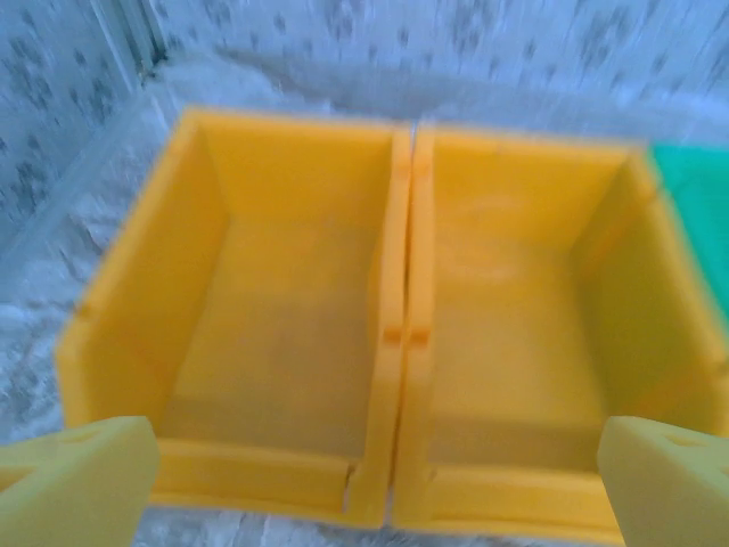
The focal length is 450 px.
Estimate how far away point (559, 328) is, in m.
0.250
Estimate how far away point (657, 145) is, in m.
0.228
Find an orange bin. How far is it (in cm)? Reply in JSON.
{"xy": [239, 319], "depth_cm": 24.8}
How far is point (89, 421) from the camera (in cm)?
16.2
